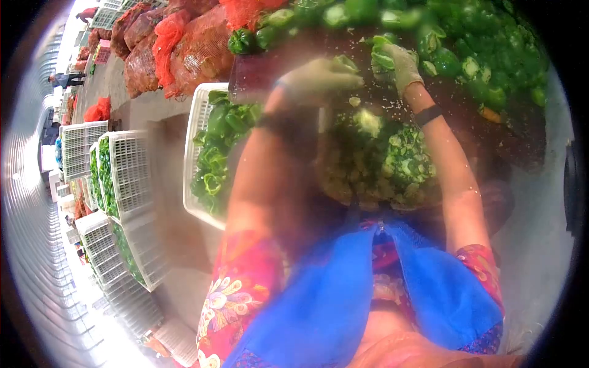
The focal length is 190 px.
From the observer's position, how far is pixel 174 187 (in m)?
1.091

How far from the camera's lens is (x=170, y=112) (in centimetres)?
90.9

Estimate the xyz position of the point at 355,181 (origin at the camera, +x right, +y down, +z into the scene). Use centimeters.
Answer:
(19.8, -1.9, 56.3)

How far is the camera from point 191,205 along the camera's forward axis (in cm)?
71.7

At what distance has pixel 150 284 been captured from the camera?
0.784m

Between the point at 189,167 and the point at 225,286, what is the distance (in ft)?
2.003

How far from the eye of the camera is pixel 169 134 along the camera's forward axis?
958 mm

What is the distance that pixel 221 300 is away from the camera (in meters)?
0.170

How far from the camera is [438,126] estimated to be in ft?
0.787

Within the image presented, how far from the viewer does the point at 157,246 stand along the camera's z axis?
3.119 ft

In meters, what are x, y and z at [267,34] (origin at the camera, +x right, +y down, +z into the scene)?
(-0.060, -0.380, 0.352)

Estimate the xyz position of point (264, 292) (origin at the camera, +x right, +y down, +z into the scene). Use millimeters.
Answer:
(-31, 118, 189)

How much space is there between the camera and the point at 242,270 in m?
0.206
